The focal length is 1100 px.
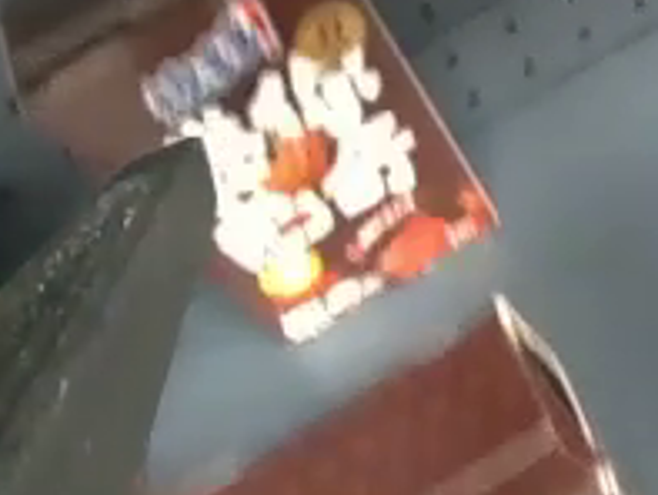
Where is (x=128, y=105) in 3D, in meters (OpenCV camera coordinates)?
(-0.051, -0.038, 0.308)

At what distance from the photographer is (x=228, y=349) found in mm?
418

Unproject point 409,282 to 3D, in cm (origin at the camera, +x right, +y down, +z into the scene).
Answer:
(3.0, 1.2, 40.3)

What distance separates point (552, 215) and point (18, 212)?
7.08 inches

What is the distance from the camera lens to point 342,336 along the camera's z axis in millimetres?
403

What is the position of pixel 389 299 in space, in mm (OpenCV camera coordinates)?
(23, 18, 403)

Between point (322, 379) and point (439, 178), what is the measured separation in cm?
8.4

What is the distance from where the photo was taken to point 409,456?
0.622 ft

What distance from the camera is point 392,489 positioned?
188 millimetres

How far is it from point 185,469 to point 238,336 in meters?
0.051

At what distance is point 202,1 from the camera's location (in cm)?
29.3

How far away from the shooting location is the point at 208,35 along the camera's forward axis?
0.984 feet

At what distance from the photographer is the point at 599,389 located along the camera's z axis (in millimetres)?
350

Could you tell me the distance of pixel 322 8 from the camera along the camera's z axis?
0.306 metres

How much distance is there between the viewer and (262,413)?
39.9 cm
